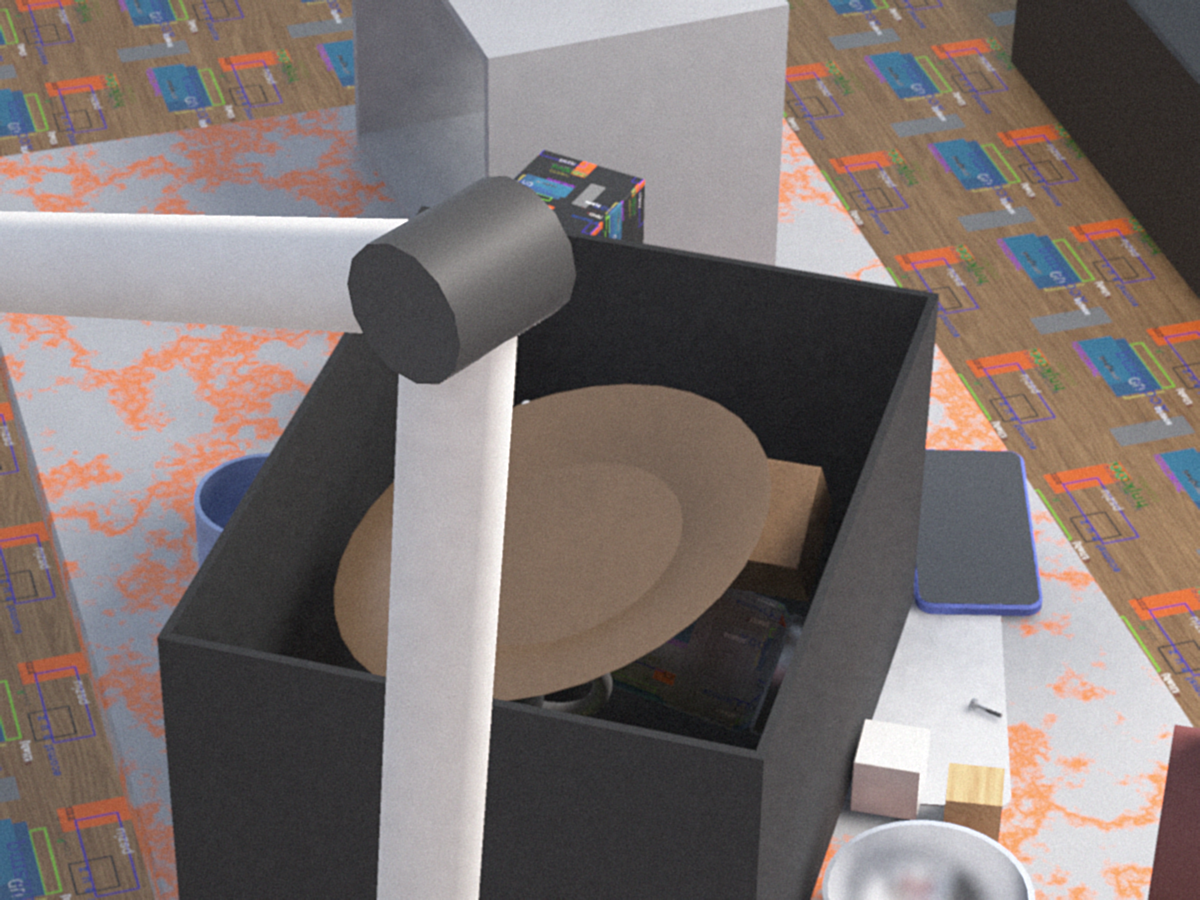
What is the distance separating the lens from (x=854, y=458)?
197.6 centimetres

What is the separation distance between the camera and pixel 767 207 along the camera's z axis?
88.10 inches

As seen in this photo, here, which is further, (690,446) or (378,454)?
(378,454)

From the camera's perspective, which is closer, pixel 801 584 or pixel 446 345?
pixel 446 345

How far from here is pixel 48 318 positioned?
7.407 ft

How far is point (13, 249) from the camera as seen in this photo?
4.396 ft

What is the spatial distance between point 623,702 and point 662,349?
7.96 inches

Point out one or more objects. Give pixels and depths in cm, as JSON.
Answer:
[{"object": "plate", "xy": [592, 534], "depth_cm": 179.4}, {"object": "cube", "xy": [890, 769], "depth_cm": 186.3}]

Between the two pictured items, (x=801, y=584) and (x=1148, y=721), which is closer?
(x=801, y=584)

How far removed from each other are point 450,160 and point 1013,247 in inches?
49.34

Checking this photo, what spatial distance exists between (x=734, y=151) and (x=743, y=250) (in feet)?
0.257

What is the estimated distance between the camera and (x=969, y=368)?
11.051ft

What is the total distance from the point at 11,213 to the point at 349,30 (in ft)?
8.343

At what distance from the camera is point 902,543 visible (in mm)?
1938

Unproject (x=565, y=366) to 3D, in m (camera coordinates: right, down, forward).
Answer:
(-0.020, -0.048, 1.996)

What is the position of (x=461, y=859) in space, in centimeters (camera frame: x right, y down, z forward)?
(-5.4, 15.9, 134.0)

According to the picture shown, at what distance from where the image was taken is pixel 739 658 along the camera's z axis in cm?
183.9

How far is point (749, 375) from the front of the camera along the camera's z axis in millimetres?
1963
